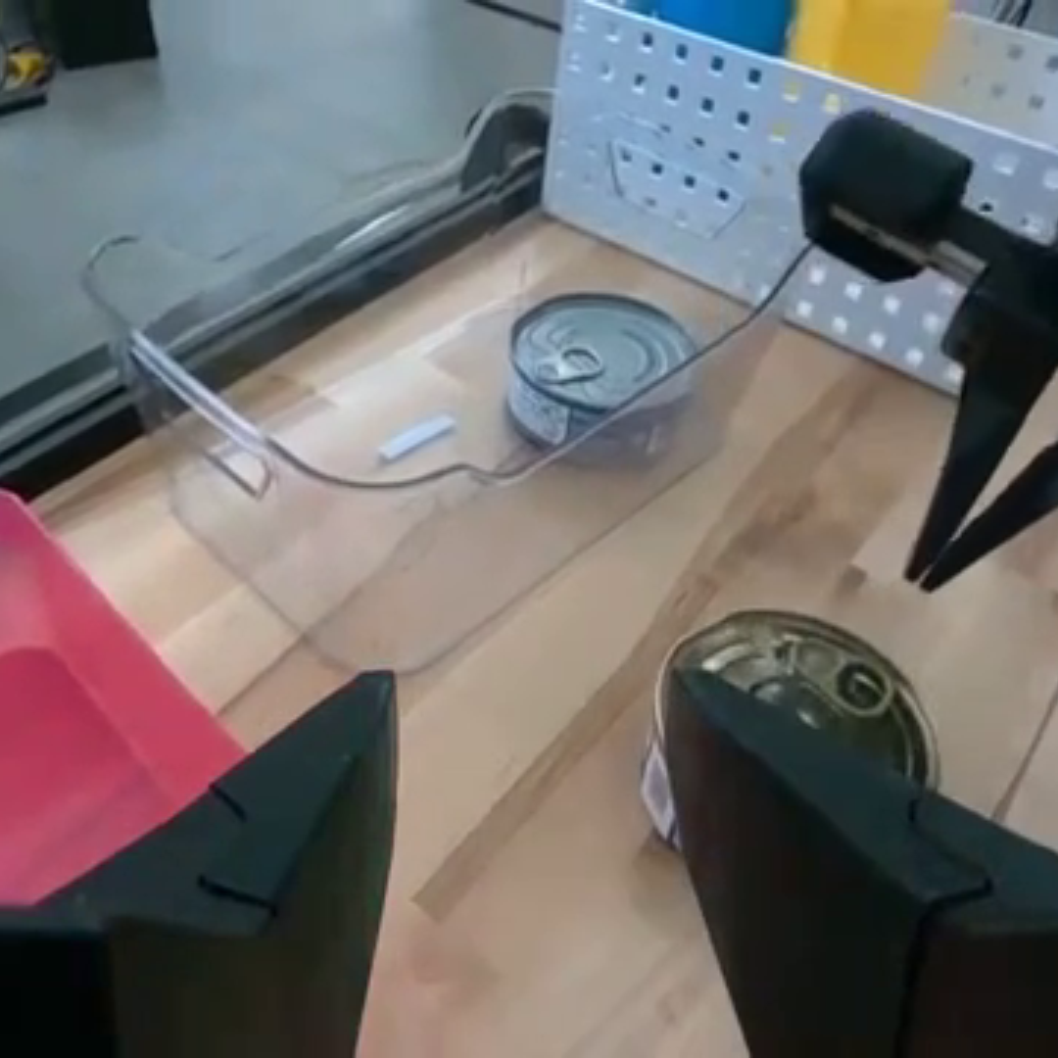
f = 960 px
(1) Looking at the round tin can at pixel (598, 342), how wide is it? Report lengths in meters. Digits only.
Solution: 0.077
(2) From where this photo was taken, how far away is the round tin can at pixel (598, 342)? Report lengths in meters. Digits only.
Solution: 0.433
